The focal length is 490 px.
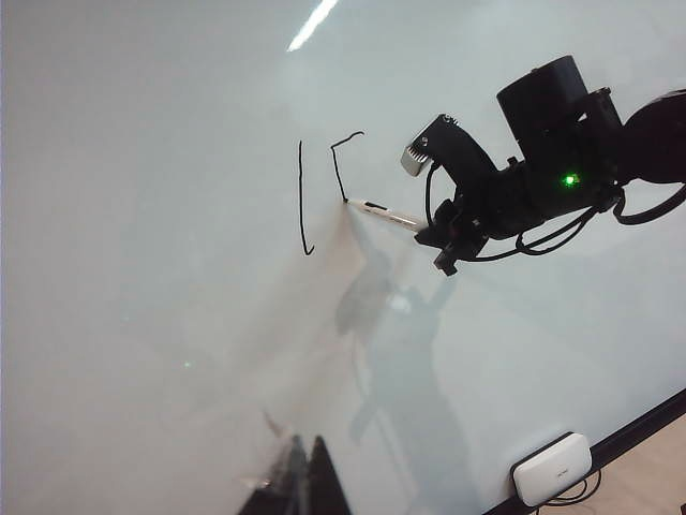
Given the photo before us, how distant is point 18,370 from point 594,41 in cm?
81.1

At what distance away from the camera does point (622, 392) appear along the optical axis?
77.2cm

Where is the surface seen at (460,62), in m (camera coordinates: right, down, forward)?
(0.136, -0.246, 0.615)

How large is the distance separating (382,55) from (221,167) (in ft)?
0.765

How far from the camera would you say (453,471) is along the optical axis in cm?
67.7

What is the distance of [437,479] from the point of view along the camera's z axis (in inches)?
26.35

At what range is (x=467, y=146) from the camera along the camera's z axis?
45.0 centimetres

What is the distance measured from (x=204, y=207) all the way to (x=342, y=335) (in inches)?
8.78

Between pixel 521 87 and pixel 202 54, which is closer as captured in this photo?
pixel 521 87

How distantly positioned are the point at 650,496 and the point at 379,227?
1405mm

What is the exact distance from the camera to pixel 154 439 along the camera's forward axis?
53.8 centimetres

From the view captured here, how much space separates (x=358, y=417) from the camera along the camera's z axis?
24.36 inches

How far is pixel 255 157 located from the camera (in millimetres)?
543

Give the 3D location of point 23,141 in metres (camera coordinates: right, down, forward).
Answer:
(-0.315, -0.113, 0.467)

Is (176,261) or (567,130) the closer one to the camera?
(567,130)

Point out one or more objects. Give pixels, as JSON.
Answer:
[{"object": "marker pen", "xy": [384, 212]}]

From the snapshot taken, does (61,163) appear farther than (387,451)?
No

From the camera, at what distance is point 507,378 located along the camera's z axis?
69.2 cm
